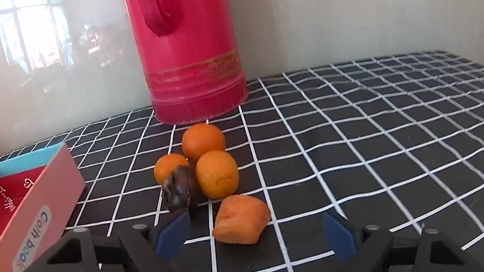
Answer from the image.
The dark brown fruit seen at (180, 188) is at a depth of 195 mm.
Comparing how far the orange lumpy fruit seen at (240, 218) and the tall pink thermos seen at (183, 15) are from the camera, the nearer is the orange lumpy fruit.
The red-lined cardboard box seen at (37, 212) has a depth from the camera of 168 mm.
Measured across, the orange lumpy fruit seen at (240, 218) comes to 33 mm.
